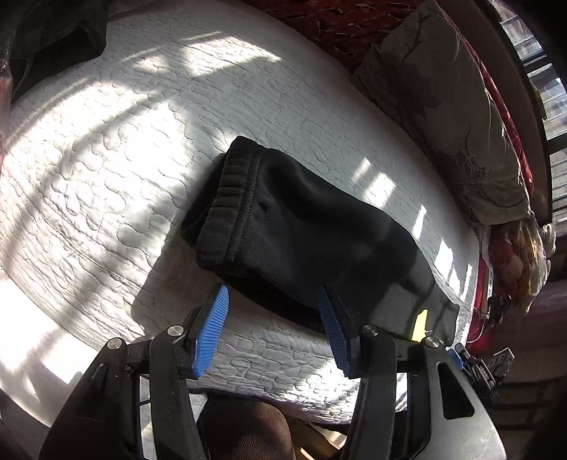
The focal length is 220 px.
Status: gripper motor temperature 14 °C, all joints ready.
Which has more distance from the camera: pixel (294, 308) or the ribbed waistband at (226, 197)?
Pixel (294, 308)
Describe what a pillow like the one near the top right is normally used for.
A pillow is normally used to support the head while resting or sleeping.
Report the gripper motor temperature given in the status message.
The gripper motor temperature is 14 °C.
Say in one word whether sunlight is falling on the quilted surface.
Yes
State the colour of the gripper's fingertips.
The gripper's fingertips are blue.
